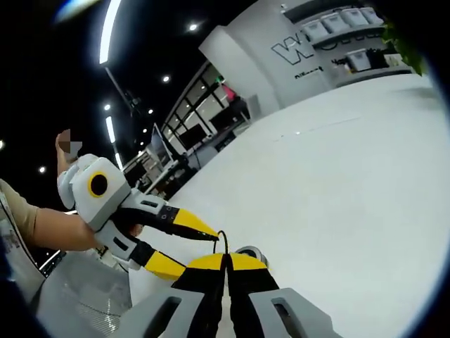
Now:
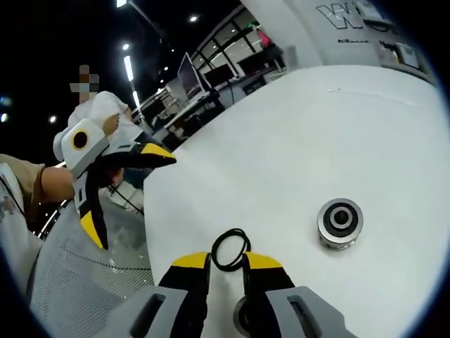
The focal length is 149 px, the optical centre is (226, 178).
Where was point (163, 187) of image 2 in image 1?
hidden
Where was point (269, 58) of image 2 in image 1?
[236, 111]
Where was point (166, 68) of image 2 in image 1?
[145, 130]
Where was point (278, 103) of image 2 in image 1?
[232, 164]
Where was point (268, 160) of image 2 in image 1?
[212, 221]
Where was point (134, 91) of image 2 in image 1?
[117, 153]
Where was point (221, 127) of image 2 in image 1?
[188, 193]
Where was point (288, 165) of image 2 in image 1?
[225, 223]
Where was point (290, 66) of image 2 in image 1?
[254, 116]
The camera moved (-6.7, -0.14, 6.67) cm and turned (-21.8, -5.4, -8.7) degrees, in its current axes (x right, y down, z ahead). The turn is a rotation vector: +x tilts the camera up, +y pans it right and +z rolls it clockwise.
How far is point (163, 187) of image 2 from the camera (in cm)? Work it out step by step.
In image 1: hidden, so can't triangulate
Estimated depth ≈ 36.3 cm
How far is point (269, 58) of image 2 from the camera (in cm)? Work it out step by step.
In image 1: (236, 111)
Lens distortion: too large to triangulate
Estimated depth ≈ 154.8 cm
